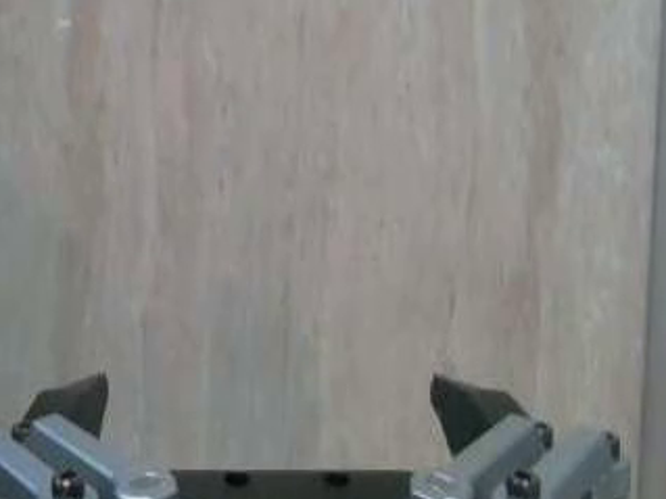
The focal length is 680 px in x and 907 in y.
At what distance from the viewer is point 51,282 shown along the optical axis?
464mm

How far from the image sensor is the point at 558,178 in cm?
52.6

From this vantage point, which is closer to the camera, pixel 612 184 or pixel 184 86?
pixel 184 86

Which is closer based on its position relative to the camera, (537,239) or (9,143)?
(9,143)

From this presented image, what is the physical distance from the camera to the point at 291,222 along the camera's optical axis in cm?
49.2

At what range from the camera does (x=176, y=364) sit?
1.588ft

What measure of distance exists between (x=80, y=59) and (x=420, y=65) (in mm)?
247

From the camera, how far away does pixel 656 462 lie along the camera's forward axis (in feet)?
1.734

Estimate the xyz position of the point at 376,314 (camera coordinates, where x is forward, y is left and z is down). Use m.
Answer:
(0.508, -0.030, 0.035)

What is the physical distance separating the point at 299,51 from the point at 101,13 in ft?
0.473

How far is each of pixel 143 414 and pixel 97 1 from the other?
0.740ft

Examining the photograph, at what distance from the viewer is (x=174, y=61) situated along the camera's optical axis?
0.469 metres

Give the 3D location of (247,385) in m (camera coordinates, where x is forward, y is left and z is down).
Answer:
(0.494, 0.063, 0.073)

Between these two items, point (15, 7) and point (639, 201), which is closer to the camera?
point (15, 7)

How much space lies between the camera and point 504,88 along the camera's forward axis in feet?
1.686

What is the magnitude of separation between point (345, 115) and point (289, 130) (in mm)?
42

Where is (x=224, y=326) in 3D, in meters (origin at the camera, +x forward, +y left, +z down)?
(0.488, 0.080, 0.042)

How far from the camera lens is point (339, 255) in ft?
1.641

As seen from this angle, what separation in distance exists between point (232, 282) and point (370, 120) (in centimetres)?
13.4

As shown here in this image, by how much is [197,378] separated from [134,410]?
4.8cm

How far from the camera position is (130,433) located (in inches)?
18.97
